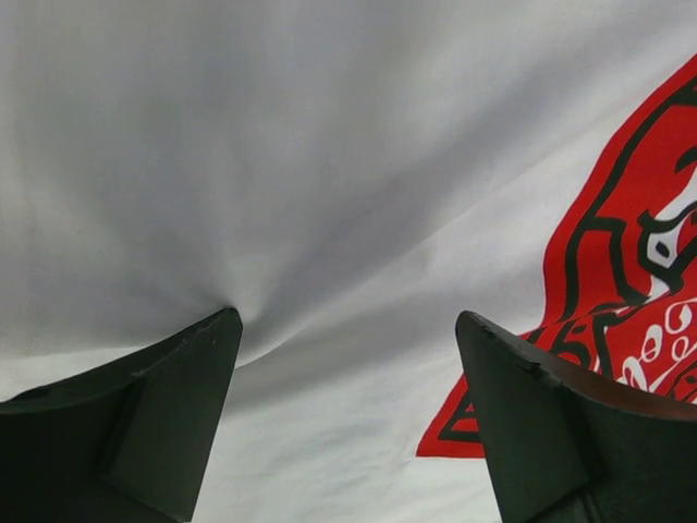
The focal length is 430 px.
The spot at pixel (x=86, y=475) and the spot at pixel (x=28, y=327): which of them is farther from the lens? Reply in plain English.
The spot at pixel (x=28, y=327) sits farther back.
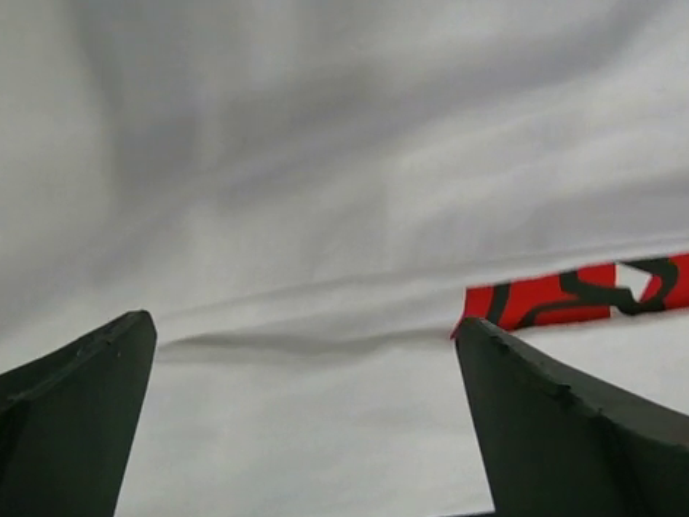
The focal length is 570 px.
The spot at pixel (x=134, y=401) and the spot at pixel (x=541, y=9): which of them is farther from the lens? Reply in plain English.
The spot at pixel (x=541, y=9) sits farther back.
